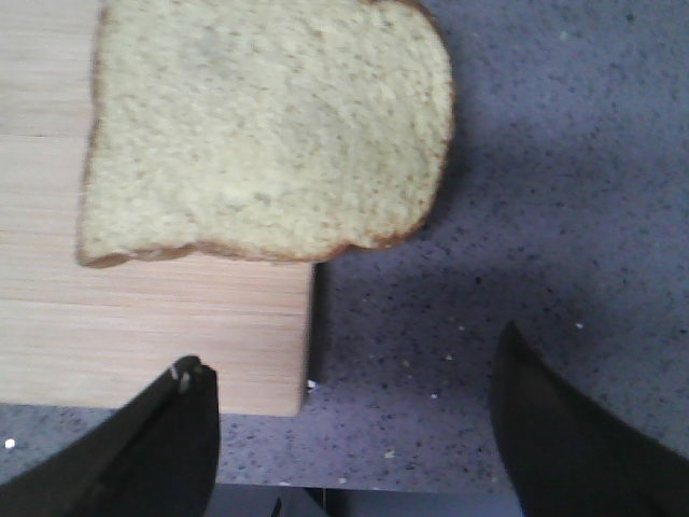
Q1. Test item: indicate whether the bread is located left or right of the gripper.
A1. left

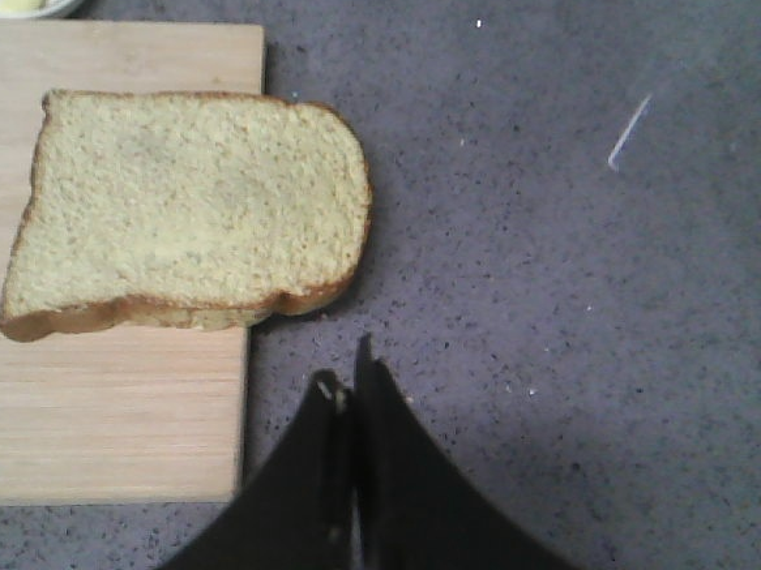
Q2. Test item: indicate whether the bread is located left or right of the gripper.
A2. left

